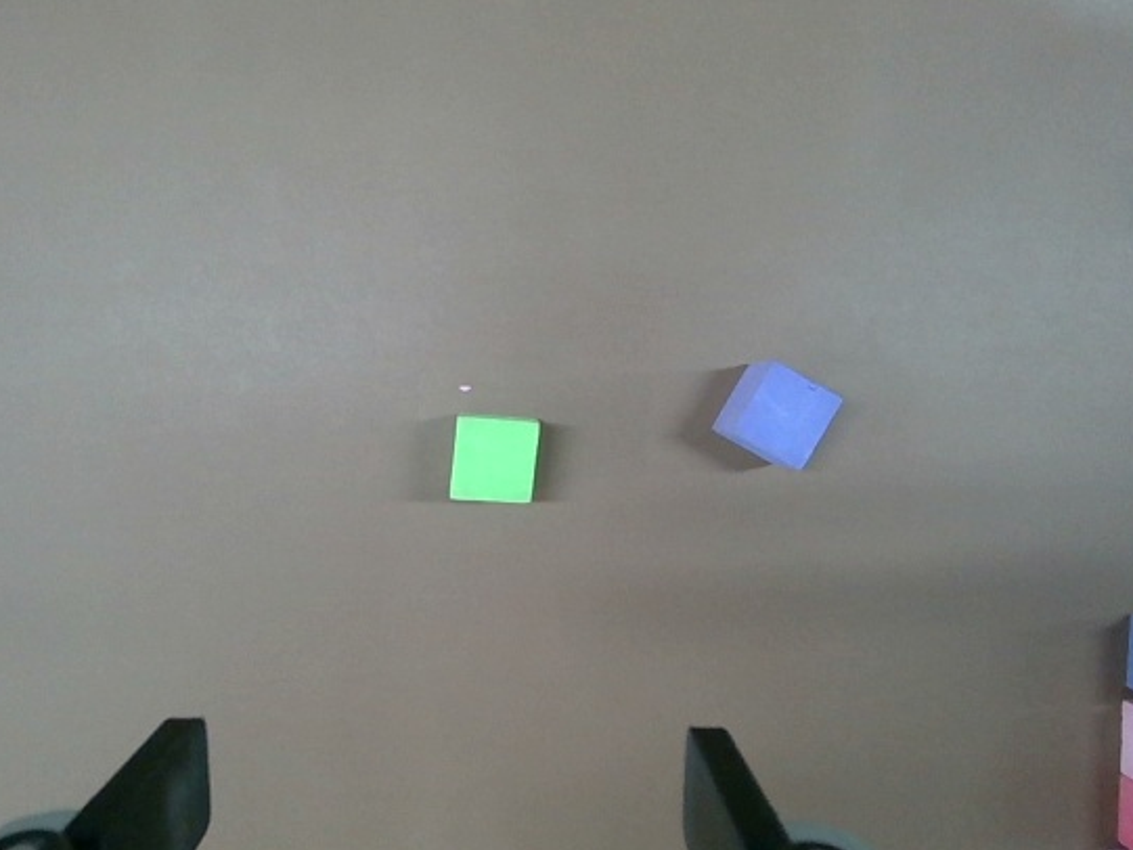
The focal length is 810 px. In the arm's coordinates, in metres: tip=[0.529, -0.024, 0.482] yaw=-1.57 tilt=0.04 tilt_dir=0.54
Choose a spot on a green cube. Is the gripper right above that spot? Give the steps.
Green cube: at (495, 461)
Going straight down, the gripper lands at: (498, 504)
Offset right in the picture ≈ 0.000 m
Offset up in the picture ≈ 0.038 m
Picture right, in the arm's axes = (cos(yaw), sin(yaw)) = (cos(-1.57), sin(-1.57)) = (0.001, -1.000)
Picture up, in the arm's axes = (-sin(yaw), cos(yaw)) = (1.000, 0.001)
Move = offset right * picture right + offset up * picture up = 0.000 * (0.001, -1.000) + 0.038 * (1.000, 0.001) = (0.038, 0.000) m
Target = tip + move = (0.529, -0.024) + (0.038, 0.000) = (0.567, -0.024) m
Distance to move = sqrt(0.038^2 + 0.000^2) = 0.038 m
Lined up (within 0.02 m)? 0.038 >= 0.02, so no
